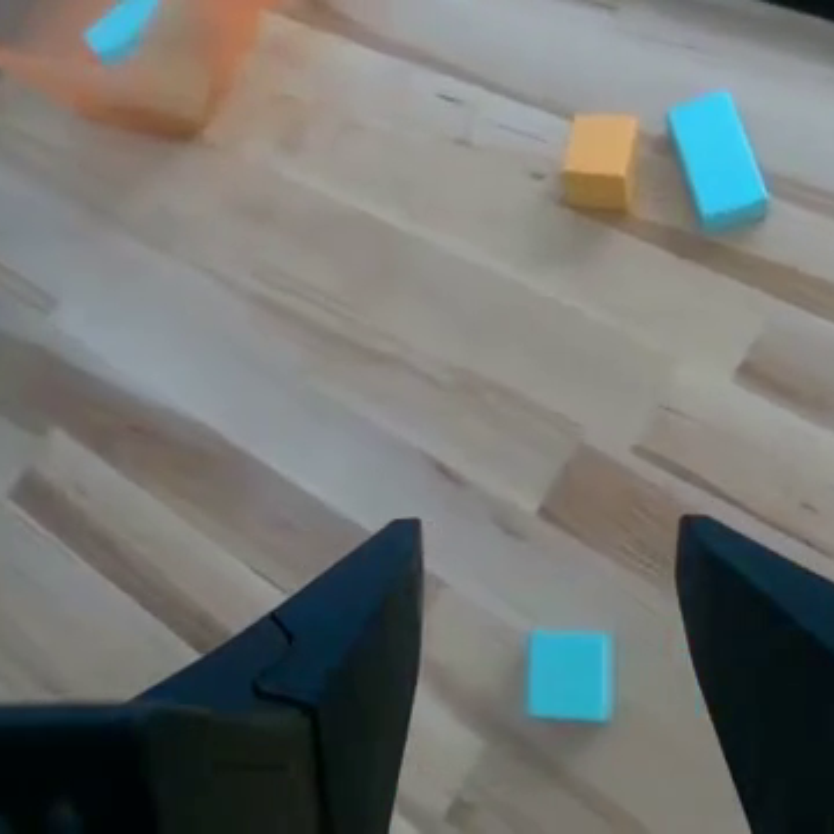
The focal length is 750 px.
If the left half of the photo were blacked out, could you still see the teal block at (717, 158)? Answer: Yes.
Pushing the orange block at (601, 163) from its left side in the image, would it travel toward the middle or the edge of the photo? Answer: The edge.
